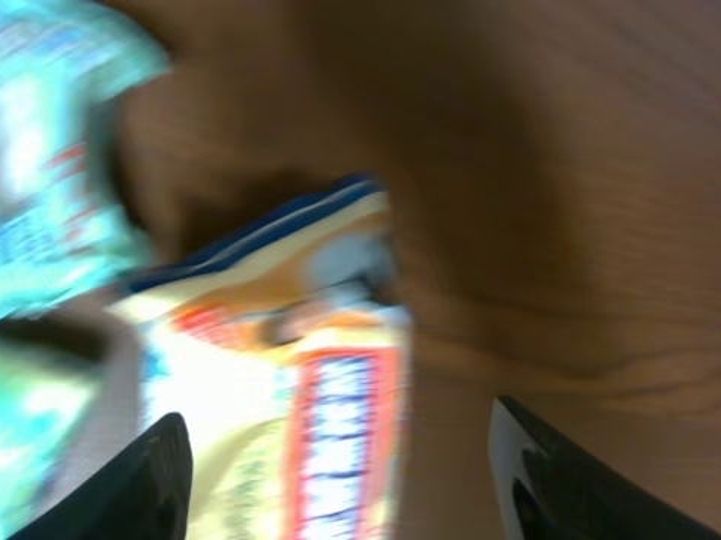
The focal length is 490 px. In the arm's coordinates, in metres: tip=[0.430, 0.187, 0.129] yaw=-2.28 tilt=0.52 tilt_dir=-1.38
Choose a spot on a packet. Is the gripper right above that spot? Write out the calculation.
Packet: at (272, 321)
Going straight down, the gripper lands at: (245, 356)
Error right in the picture ≈ 0.009 m
Error up in the picture ≈ 0.012 m
Picture right, in the arm's axes = (cos(yaw), sin(yaw)) = (cos(-2.28), sin(-2.28)) = (-0.651, -0.759)
Picture up, in the arm's axes = (-sin(yaw), cos(yaw)) = (0.759, -0.651)
Move = error right * picture right + error up * picture up = 0.009 * (-0.651, -0.759) + 0.012 * (0.759, -0.651) = (0.003, -0.015) m
New position = tip + move = (0.430, 0.187) + (0.003, -0.015) = (0.433, 0.172) m
Length of the move = sqrt(0.003^2 + (-0.015)^2) = 0.015 m
Lined up (within 0.02 m)? 0.015 < 0.02, so yes
